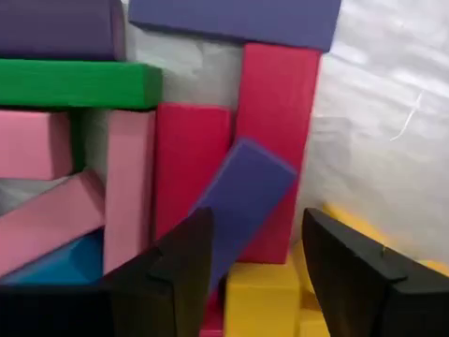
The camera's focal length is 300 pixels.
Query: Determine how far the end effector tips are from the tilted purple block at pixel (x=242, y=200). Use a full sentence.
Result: The gap from the gripper tips to the tilted purple block at pixel (x=242, y=200) is around 1.3 cm.
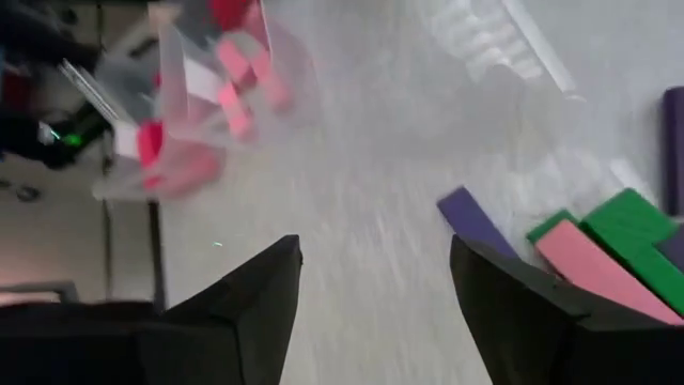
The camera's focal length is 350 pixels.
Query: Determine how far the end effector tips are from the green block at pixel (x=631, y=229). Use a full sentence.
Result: The gap from the gripper tips to the green block at pixel (x=631, y=229) is around 16.8 cm.
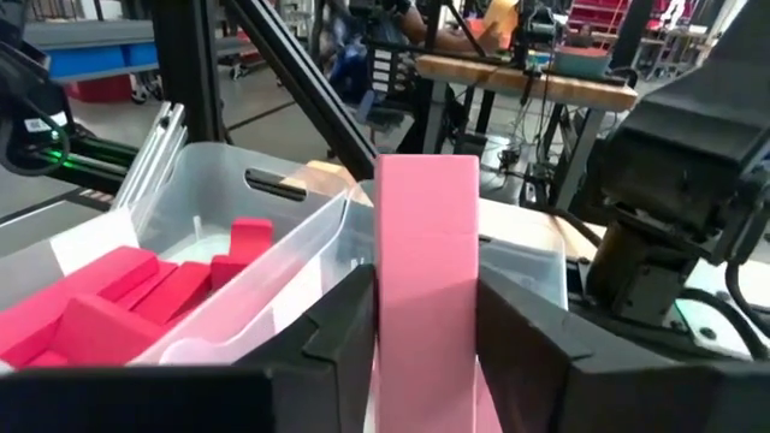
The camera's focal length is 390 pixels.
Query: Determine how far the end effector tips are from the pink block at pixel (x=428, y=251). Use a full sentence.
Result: The gap from the gripper tips to the pink block at pixel (x=428, y=251) is around 1.9 cm.
